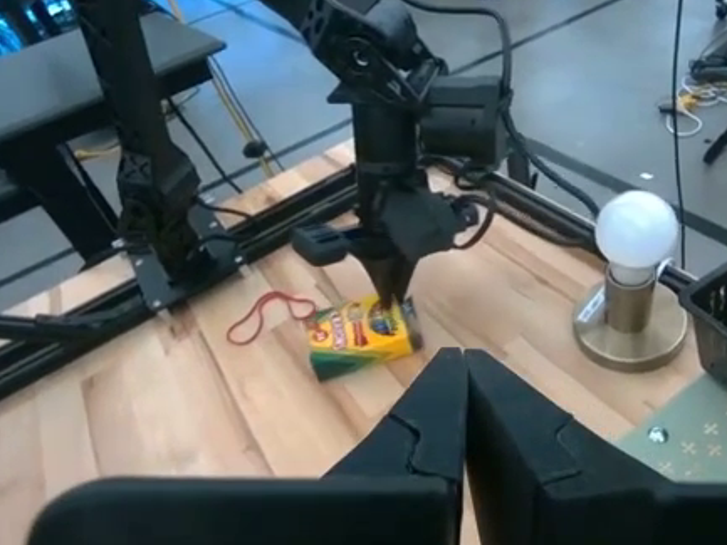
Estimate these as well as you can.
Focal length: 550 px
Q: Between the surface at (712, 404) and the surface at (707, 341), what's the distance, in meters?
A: 0.038 m.
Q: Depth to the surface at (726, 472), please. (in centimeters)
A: 22.7 cm.
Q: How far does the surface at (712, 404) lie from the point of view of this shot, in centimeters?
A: 25.0 cm.
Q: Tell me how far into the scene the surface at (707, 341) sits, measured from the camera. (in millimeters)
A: 237 mm.
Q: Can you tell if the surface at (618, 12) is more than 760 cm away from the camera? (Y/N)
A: N.
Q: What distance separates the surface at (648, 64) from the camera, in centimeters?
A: 260.5 cm.
